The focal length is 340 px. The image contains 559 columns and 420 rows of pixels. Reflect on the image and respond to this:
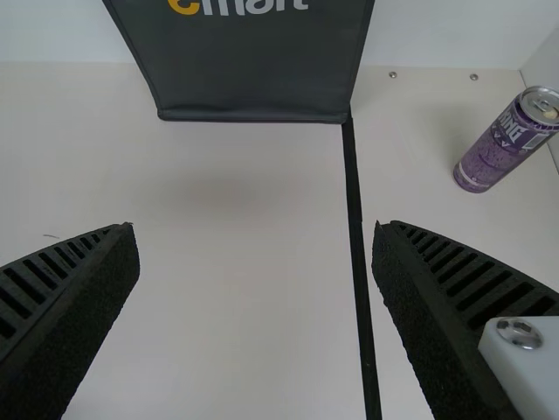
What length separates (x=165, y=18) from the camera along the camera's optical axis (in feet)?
1.27

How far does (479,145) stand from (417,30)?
0.23m

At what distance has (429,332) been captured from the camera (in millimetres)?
75

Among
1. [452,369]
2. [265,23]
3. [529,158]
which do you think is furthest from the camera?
[529,158]

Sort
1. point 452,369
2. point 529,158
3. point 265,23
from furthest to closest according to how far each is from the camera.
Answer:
point 529,158, point 265,23, point 452,369

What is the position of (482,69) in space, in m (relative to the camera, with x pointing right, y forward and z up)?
(0.355, 0.595, 0.245)

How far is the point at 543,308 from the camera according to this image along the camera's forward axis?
0.234 feet

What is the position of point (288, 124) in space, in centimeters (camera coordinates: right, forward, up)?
(1.3, 53.8, 13.3)

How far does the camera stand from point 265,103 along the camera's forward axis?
1.682 feet

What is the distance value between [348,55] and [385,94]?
0.525 feet

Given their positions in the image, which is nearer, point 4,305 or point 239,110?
point 4,305

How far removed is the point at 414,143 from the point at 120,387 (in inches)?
20.12

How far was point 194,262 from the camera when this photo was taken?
44.4cm

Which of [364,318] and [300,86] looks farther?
[300,86]

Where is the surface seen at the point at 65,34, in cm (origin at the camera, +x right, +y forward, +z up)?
(-34.4, 54.2, 27.9)

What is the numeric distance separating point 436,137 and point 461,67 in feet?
0.55

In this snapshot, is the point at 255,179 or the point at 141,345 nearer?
the point at 141,345

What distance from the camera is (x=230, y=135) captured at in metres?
0.53

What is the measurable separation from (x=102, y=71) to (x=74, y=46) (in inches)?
2.10

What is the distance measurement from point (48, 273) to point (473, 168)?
495 mm

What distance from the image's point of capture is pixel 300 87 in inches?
18.98

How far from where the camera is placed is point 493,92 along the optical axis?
574 millimetres

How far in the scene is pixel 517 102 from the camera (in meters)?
0.37
